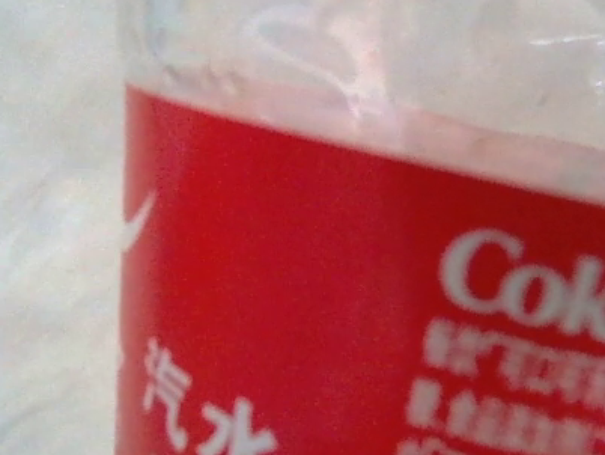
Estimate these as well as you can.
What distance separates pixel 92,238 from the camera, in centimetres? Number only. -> 23.5
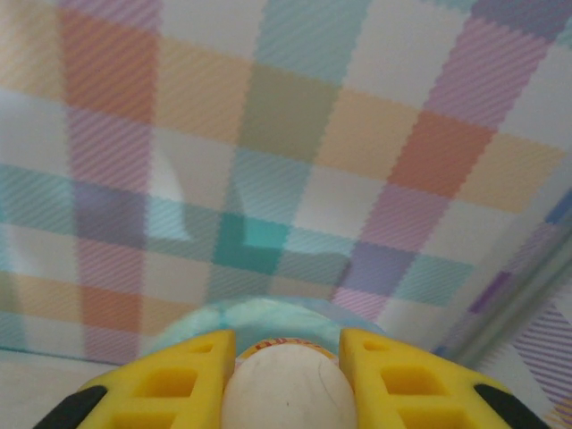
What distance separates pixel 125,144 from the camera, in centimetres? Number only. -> 37.4
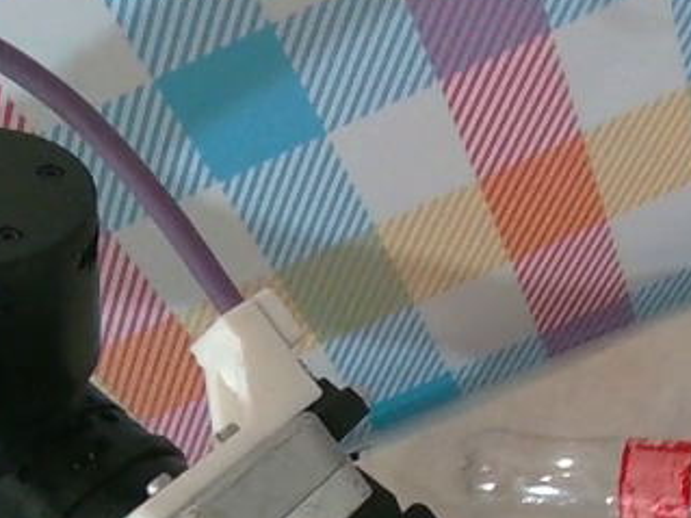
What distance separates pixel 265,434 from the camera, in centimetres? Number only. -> 18.4
